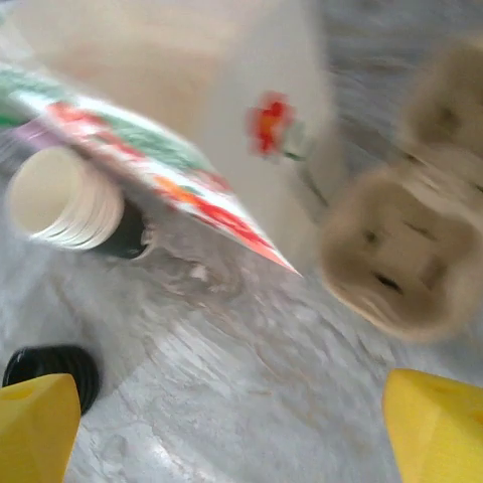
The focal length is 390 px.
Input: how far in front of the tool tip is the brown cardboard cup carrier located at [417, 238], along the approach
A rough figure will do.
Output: Around 19 centimeters forward.
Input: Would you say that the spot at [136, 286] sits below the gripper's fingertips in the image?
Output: No.
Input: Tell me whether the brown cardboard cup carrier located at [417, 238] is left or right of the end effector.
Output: Confirmed: right.
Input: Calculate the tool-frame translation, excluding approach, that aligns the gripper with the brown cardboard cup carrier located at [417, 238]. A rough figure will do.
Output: You'd move 14 centimeters right and 5 centimeters down.
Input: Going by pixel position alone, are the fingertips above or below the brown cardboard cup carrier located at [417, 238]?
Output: The fingertips appear below the brown cardboard cup carrier located at [417, 238] in the frame.
